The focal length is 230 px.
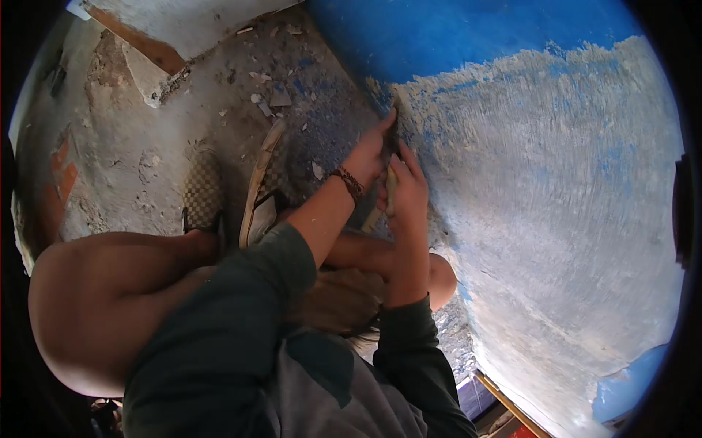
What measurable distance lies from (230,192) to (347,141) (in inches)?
10.63

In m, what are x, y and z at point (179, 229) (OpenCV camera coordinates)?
(-0.381, 0.041, 0.411)

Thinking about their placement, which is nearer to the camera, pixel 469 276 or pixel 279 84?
pixel 279 84

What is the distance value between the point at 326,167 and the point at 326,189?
17.7 centimetres

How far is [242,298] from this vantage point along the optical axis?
0.193 metres

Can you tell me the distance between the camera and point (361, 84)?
0.420 meters

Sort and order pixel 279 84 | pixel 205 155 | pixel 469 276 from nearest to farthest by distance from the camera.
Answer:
pixel 205 155 < pixel 279 84 < pixel 469 276

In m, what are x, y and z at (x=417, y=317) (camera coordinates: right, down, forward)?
(0.111, 0.163, 0.310)

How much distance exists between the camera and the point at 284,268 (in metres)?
0.247

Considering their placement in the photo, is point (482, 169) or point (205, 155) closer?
point (482, 169)

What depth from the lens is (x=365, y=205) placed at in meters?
0.486

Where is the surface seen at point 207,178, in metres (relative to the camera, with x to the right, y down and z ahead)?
(-0.262, -0.062, 0.368)

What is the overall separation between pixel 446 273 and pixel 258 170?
41.3 centimetres

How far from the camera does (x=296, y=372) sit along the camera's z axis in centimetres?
18.0

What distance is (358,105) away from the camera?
0.450 metres

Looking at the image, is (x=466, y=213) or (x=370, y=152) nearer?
(x=370, y=152)

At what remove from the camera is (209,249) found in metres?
0.357

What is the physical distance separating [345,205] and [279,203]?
5.36 inches

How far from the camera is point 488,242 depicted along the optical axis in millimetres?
365

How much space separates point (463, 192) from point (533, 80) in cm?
25.1

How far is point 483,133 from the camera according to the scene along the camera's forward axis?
9.48 inches

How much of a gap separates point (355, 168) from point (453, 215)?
10.05 inches

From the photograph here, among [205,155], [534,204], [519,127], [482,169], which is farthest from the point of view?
[205,155]
